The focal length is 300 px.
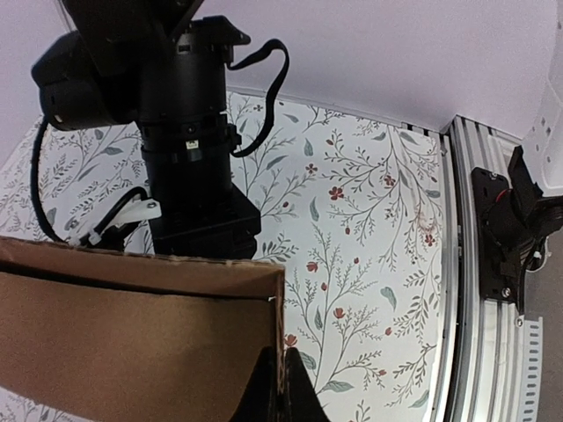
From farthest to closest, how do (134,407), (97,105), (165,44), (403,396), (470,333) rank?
1. (470,333)
2. (403,396)
3. (97,105)
4. (165,44)
5. (134,407)

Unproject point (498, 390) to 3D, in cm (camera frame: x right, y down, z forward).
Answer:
(25.3, 21.3, 23.6)

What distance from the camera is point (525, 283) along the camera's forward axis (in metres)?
0.297

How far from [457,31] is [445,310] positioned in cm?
37.3

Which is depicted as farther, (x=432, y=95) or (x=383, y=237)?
(x=432, y=95)

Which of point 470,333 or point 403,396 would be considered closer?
point 403,396

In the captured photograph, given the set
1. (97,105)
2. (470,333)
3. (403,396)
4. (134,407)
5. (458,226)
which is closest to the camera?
(134,407)

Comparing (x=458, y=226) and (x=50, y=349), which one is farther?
(x=458, y=226)

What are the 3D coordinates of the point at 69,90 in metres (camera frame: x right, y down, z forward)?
(-0.129, -0.072, 0.144)

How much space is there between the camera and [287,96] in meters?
0.481

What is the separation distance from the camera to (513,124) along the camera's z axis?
416 mm

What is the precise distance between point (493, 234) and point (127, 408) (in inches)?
15.96

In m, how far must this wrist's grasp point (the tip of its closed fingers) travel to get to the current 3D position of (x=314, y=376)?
0.201

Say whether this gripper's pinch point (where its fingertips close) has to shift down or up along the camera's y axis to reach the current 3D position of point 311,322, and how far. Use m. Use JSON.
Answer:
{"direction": "down", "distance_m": 0.064}

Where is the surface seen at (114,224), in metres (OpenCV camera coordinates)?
(-0.104, 0.012, 0.170)

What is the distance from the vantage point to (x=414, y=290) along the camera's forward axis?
0.987 ft

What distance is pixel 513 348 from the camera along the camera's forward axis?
258 millimetres

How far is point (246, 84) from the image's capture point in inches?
18.82

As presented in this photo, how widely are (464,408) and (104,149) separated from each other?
574mm

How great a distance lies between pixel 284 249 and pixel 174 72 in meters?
0.225

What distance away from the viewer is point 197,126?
0.525ft

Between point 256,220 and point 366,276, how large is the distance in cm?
18.4

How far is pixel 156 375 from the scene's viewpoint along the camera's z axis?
85mm

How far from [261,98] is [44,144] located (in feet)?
1.248

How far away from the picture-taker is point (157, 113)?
0.498 ft

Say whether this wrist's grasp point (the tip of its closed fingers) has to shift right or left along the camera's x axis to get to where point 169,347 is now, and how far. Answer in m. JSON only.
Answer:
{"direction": "left", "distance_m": 0.037}

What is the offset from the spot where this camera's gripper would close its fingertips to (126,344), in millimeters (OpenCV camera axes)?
(-53, -5, -5)
